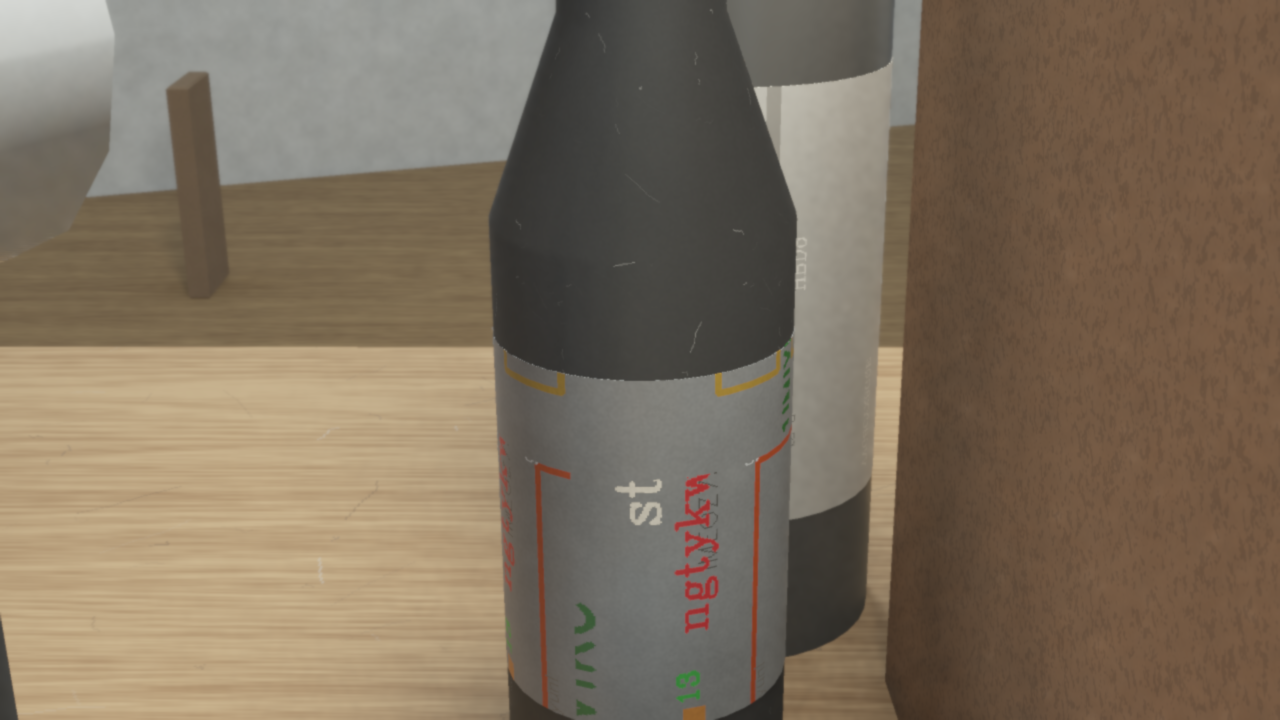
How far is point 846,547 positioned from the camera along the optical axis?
430 millimetres

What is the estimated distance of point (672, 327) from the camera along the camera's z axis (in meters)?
0.299

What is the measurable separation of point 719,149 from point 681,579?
3.27 inches

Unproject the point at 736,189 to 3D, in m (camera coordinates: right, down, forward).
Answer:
(0.017, -0.031, 0.299)

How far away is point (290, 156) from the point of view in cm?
384.0

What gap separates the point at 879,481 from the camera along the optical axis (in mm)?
527

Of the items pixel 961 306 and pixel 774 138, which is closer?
pixel 961 306

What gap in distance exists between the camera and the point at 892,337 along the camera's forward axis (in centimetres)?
285.6

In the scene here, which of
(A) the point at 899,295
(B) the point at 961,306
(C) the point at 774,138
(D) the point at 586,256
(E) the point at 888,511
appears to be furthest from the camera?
(A) the point at 899,295

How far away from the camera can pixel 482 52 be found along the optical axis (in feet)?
12.786

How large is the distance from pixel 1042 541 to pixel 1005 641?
3.3 centimetres

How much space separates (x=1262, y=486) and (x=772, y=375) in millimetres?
138

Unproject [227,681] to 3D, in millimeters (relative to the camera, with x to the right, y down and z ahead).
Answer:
(-105, 82, 420)

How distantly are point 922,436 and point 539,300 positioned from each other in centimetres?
10.6

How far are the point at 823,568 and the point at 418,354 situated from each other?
0.253m

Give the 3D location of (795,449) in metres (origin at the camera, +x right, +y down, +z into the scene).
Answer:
(0.038, 0.022, 0.408)

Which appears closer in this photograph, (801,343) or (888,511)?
(801,343)

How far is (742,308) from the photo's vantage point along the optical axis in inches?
11.95

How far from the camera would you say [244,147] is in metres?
3.800

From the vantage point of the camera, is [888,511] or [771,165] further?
[888,511]

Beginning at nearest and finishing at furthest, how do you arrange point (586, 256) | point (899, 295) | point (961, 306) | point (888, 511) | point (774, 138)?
point (586, 256) < point (961, 306) < point (774, 138) < point (888, 511) < point (899, 295)

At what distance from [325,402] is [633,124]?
0.323m

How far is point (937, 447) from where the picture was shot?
351 millimetres
